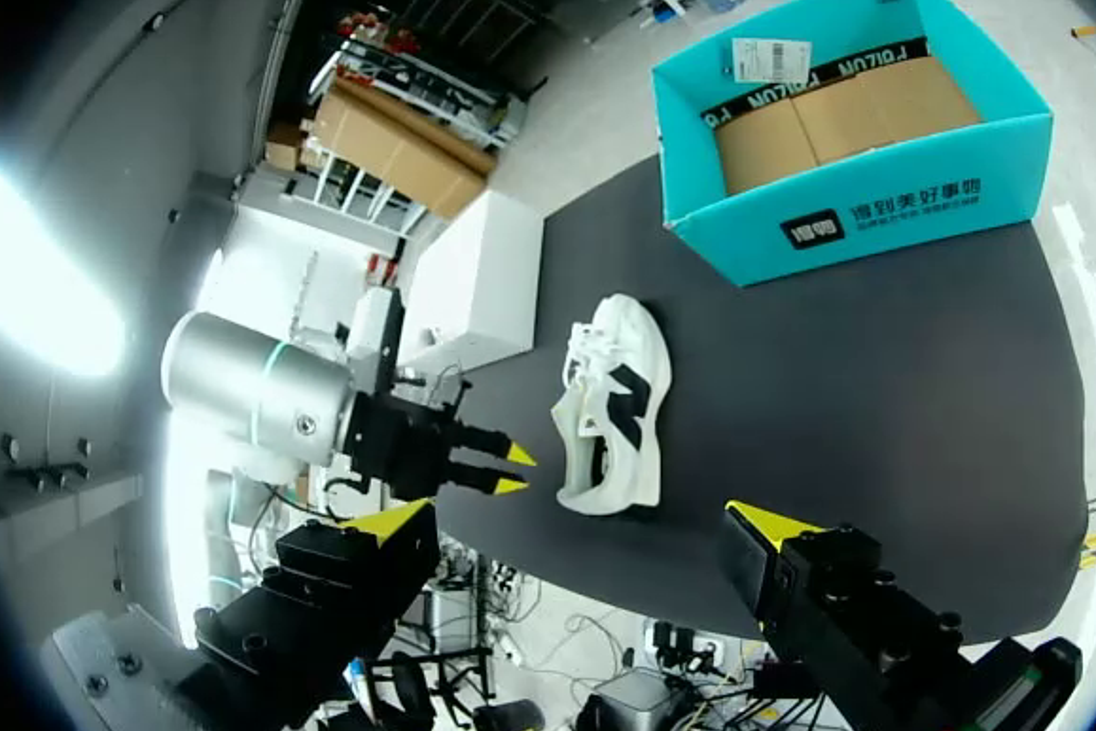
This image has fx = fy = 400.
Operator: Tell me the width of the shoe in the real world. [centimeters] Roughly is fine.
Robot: 12 centimeters
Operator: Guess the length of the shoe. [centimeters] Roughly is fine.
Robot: 28 centimeters
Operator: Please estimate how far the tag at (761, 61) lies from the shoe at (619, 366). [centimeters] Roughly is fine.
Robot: 46 centimeters
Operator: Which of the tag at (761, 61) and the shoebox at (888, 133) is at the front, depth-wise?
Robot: the shoebox
